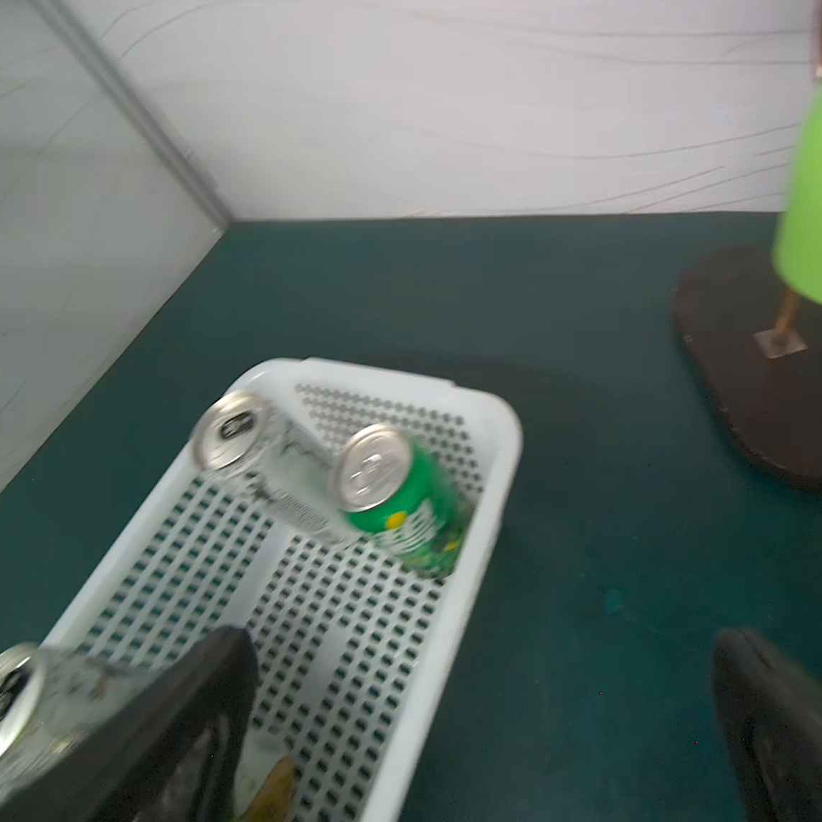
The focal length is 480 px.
is the basket near column 357, row 630 left of your jaws?
A: Yes B: No
A: Yes
quick depth q: does the silver can near column 43, row 695 need to go farther from the cam or closer to the cam to get to the basket near column 357, row 630?
A: farther B: closer
A: farther
Keeping the silver can near column 43, row 695 where it is, which way must the basket near column 357, row 630 be moved to reach it, right or left?
A: right B: left
B: left
Along the image's horizontal axis, which side of the jaws does the green can near column 399, row 496 fall on?
A: right B: left
B: left
What vertical direction in the picture is the silver can near column 43, row 695 from the green can near column 399, row 496, up or down?
A: down B: up
A: down
